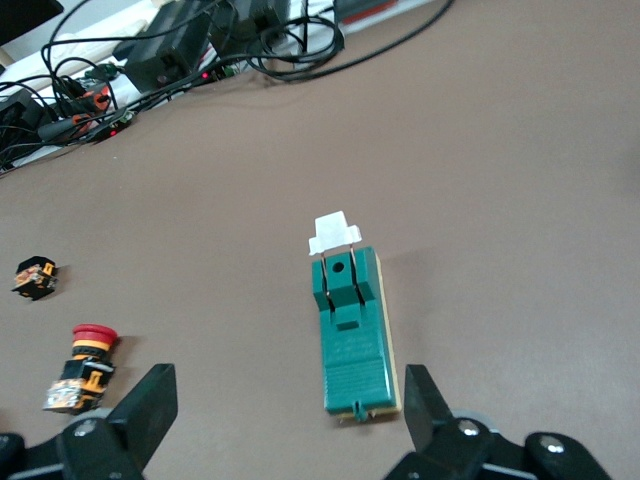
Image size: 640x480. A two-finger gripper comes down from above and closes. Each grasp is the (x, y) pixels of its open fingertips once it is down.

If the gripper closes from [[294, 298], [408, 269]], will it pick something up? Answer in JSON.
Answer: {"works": true}

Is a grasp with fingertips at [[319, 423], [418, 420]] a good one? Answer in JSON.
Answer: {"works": false, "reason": "off_balance"}

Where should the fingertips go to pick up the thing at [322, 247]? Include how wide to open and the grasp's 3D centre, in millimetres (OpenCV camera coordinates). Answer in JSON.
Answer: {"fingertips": [[313, 329], [399, 312]], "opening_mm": 65, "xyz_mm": [23, 55, 278]}

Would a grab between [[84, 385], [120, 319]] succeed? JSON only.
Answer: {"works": false, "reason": "finger_hits_object"}

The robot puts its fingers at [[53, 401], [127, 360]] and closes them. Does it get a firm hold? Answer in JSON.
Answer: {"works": true}

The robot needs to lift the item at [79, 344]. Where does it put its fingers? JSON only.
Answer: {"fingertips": [[61, 422], [115, 326]]}

